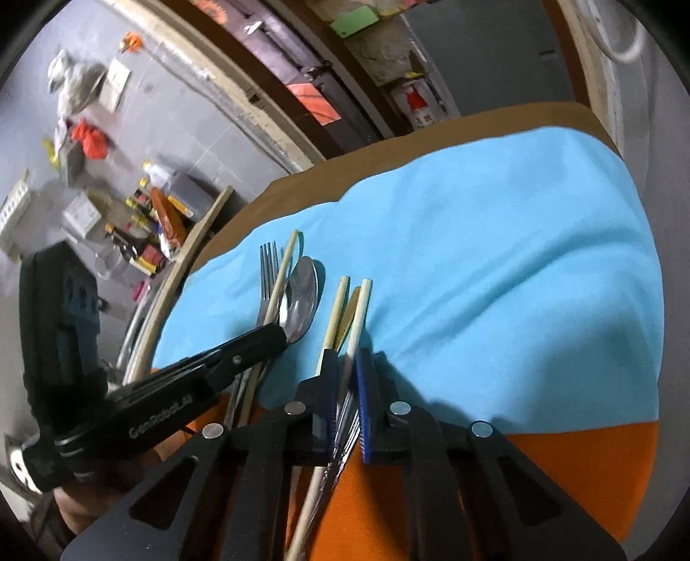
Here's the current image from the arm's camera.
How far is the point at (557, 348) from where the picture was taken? 0.072 m.
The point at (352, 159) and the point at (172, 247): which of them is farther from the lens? The point at (172, 247).
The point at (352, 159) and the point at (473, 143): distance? 0.125 m.
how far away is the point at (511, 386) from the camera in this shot 0.079 m.
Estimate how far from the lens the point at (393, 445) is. 0.068 m.
